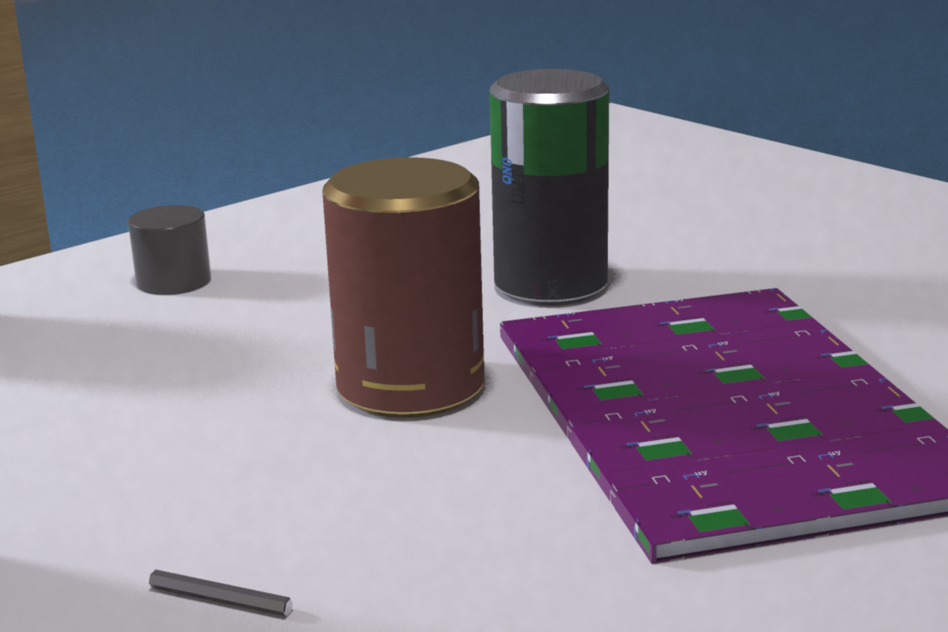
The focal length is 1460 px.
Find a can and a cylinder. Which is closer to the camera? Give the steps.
Can: at (405, 285), depth ≈ 66.9 cm
Cylinder: at (169, 249), depth ≈ 84.5 cm
Comparison: 66.9 < 84.5
Closer: can
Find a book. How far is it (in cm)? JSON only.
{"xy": [732, 422], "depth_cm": 66.5}
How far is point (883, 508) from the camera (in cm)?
59.3
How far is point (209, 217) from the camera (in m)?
0.986
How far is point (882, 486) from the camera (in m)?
0.608
